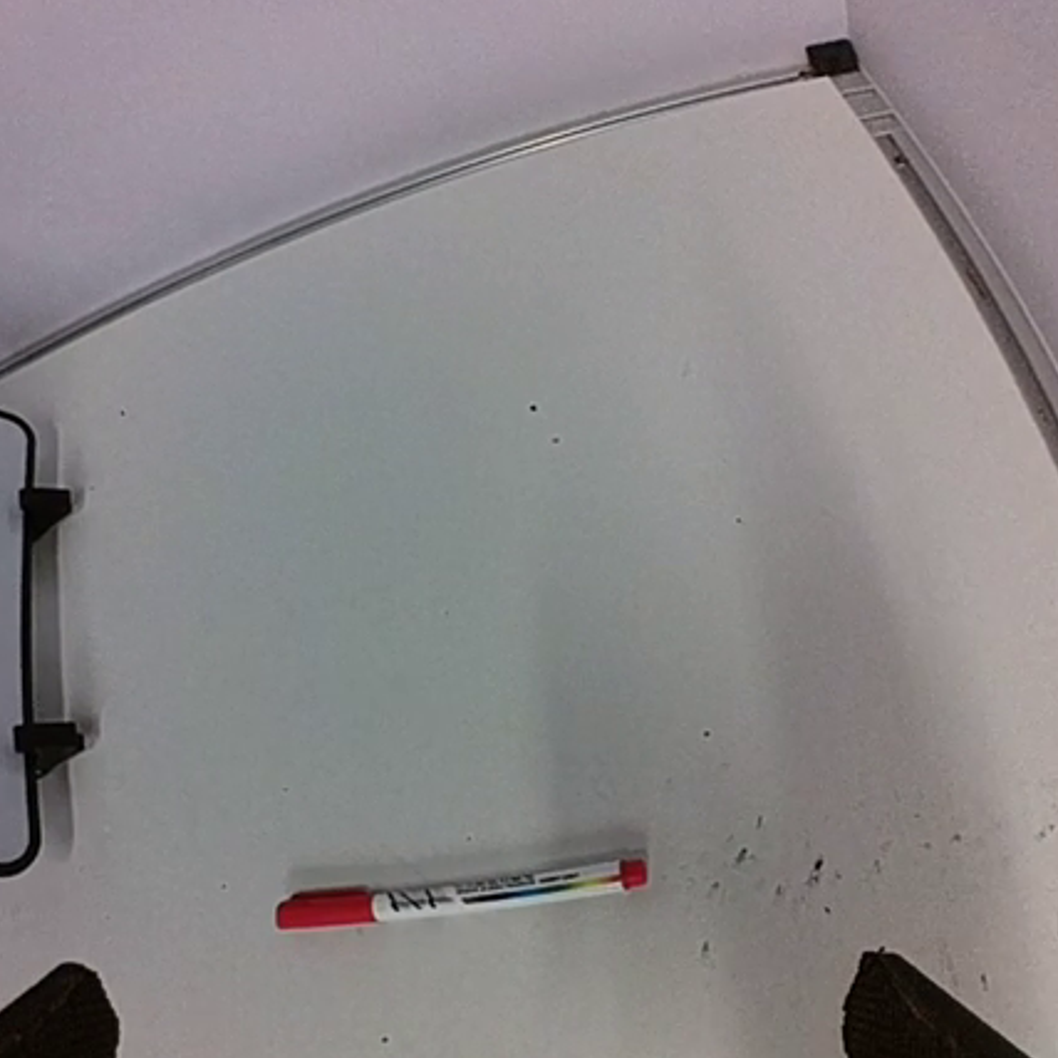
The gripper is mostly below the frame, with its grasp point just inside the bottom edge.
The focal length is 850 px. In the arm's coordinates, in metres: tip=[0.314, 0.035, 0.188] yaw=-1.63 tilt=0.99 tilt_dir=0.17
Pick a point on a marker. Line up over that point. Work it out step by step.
Marker: pixel (318, 908)
Where the gripper would land: (687, 998)
Error right in the picture ≈ -0.134 m
Error up in the picture ≈ 0.038 m
Picture right, in the arm's axes = (cos(yaw), sin(yaw)) = (cos(-1.63), sin(-1.63)) = (-0.059, -0.998)
Picture up, in the arm's axes = (-sin(yaw), cos(yaw)) = (0.998, -0.059)
Move = error right * picture right + error up * picture up = -0.134 * (-0.059, -0.998) + 0.038 * (0.998, -0.059) = (0.046, 0.131) m
Target = tip + move = (0.314, 0.035) + (0.046, 0.131) = (0.360, 0.166) m
Length of the move = sqrt(0.046^2 + 0.131^2) = 0.139 m
Lined up already (within 0.02 m)? 0.139 >= 0.02, so no
